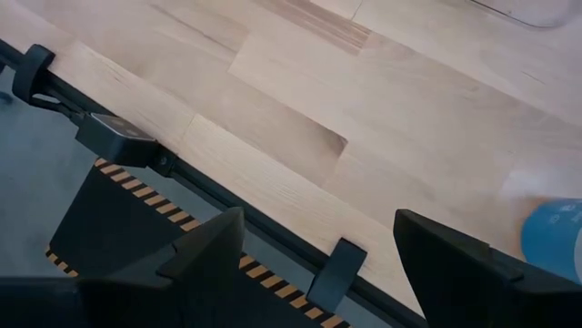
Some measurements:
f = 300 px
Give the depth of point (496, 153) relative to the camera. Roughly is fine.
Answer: roughly 23 centimetres
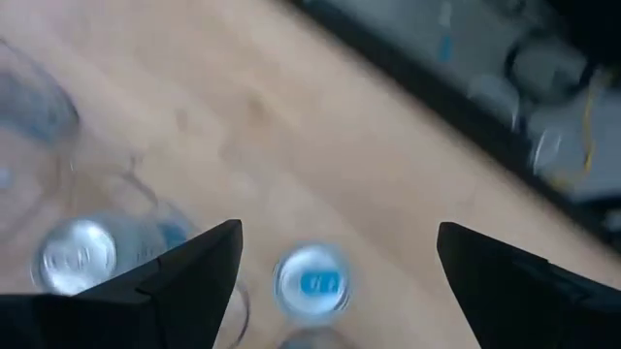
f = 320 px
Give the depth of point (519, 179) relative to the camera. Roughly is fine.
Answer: roughly 35 centimetres
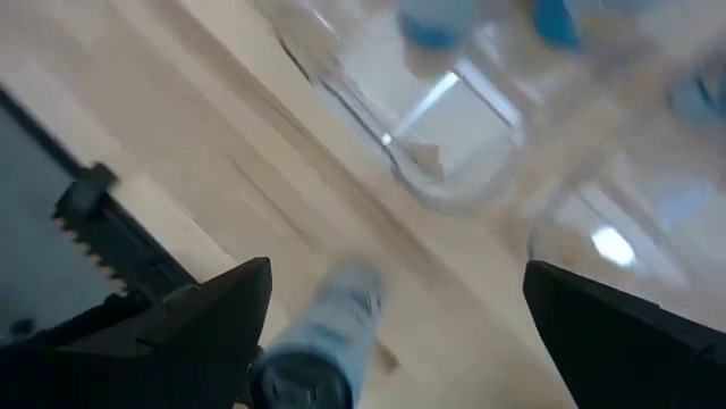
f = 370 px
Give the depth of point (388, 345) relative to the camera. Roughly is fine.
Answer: roughly 34 centimetres
